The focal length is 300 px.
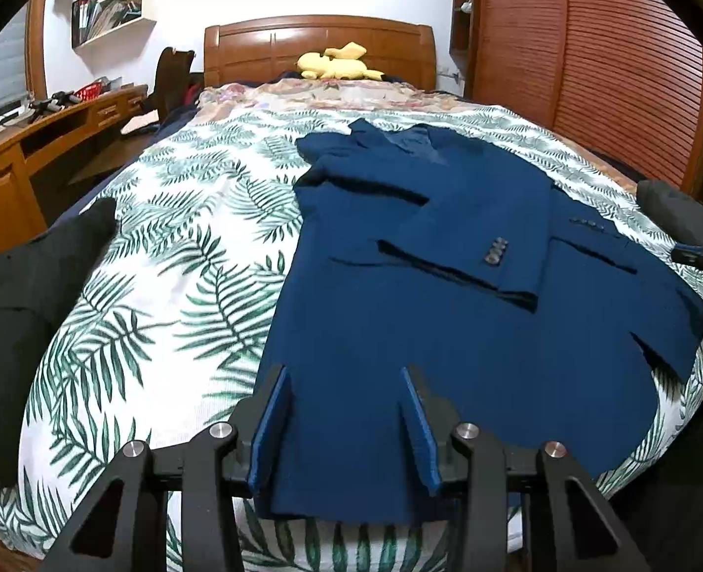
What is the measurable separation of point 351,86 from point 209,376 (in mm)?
1502

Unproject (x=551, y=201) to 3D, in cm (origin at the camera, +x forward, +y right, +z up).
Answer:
(35.6, 28.5, 12.3)

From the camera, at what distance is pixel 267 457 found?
0.258ft

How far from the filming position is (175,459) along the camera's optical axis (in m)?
0.064

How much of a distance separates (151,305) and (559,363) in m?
0.274

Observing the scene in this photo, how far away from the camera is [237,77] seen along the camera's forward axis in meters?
1.329

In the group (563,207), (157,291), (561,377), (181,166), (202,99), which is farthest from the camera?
(202,99)

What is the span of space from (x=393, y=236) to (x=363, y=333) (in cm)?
10.8

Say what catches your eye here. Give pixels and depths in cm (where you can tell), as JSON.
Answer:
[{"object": "yellow plush toy", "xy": [336, 63], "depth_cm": 130.1}, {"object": "wooden desk", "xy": [30, 149]}, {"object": "slatted wardrobe", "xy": [613, 80]}, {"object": "wooden headboard", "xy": [319, 46], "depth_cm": 133.6}, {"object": "dark blue suit jacket", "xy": [450, 312], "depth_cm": 18.9}, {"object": "leaf-print bedspread", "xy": [169, 283], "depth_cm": 19.8}]

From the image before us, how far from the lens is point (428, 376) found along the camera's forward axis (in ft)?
0.492

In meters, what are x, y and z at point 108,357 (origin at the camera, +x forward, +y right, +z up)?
(0.137, -0.147, -0.041)

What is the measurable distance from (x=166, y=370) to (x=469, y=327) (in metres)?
0.180

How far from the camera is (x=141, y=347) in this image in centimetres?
14.9

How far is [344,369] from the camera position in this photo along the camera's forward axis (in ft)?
0.488

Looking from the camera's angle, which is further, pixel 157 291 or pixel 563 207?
pixel 563 207

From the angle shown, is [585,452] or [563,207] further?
[563,207]

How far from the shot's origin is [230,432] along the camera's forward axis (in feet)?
0.237

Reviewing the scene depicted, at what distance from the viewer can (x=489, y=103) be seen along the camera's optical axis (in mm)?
1287
